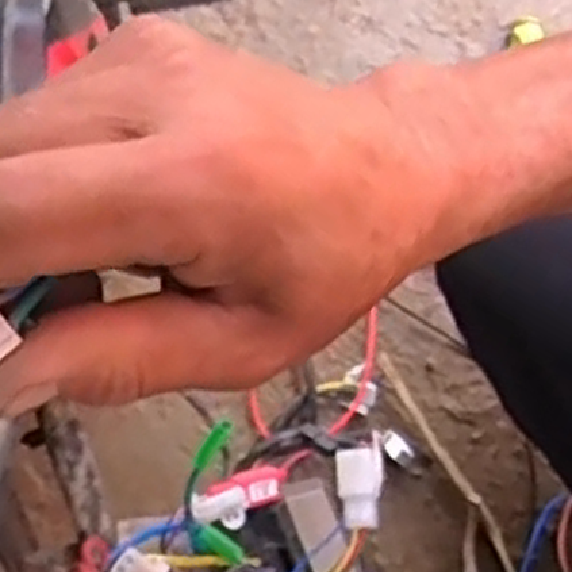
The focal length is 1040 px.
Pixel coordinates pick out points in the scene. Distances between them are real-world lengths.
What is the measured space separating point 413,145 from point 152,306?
8.2 cm

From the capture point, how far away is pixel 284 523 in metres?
0.478

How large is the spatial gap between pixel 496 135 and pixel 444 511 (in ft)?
1.827

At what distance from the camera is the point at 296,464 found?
2.588 feet

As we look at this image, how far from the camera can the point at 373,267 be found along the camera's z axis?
0.257 m

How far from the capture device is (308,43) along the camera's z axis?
873 millimetres

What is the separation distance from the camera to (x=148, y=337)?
0.240 metres

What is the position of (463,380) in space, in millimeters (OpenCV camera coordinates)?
(138, 72, 813)

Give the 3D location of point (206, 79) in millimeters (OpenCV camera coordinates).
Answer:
(-18, -47, 231)

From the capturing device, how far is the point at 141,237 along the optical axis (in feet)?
0.712

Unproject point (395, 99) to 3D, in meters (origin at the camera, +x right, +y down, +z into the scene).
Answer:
(0.031, -0.052, 0.285)

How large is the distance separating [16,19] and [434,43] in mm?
450

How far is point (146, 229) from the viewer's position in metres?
0.216

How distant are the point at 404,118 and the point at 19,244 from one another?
114mm

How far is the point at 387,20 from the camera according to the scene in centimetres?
87.4

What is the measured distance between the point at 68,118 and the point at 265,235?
5.0cm

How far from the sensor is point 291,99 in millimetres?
247
